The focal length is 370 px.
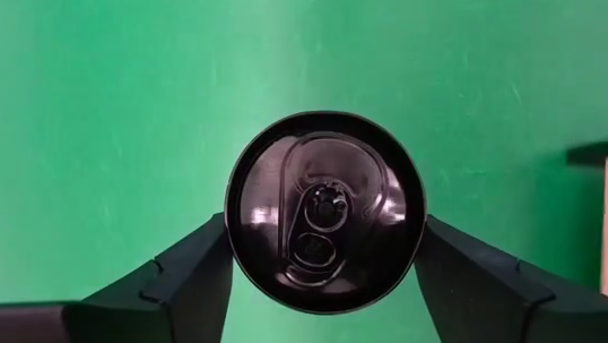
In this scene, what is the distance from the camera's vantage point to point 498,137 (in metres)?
0.249

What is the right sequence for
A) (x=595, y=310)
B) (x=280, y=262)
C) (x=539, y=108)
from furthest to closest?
1. (x=539, y=108)
2. (x=280, y=262)
3. (x=595, y=310)

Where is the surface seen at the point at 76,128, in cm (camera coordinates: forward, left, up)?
(26.7, 17.2, 3.2)

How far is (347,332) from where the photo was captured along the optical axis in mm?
245

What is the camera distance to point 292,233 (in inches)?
3.76

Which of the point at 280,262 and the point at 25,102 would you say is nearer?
the point at 280,262

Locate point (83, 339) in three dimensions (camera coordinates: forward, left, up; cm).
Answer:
(4.0, 2.5, -1.9)

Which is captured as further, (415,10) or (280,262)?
(415,10)

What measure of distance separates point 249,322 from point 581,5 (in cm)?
31.1

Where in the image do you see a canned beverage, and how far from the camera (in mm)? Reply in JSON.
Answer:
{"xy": [323, 212], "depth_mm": 96}

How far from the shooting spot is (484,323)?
0.074m

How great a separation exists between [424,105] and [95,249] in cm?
25.6

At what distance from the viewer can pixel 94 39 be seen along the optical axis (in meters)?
0.270

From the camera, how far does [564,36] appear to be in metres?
0.250

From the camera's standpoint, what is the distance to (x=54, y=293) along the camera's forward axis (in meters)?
0.260

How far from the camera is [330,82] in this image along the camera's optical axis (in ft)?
0.845

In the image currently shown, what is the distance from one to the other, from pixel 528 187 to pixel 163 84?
0.264 meters

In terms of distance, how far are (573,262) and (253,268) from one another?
0.784 ft
